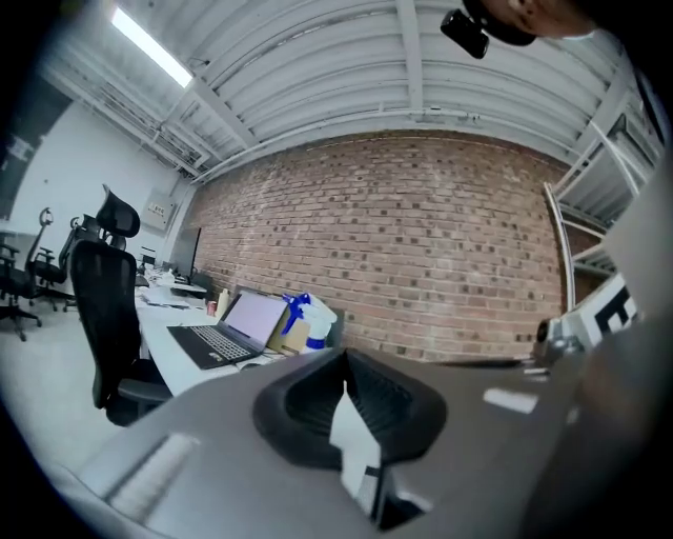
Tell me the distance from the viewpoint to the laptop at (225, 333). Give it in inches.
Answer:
24.0
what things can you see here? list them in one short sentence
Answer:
there's a laptop, a spray bottle, some office chairs, desks, a brick wall, a ceiling light and a gripper in front.
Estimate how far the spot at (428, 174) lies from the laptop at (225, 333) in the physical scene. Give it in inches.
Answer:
57.8
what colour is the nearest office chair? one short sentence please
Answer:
the nearest office chair is black.
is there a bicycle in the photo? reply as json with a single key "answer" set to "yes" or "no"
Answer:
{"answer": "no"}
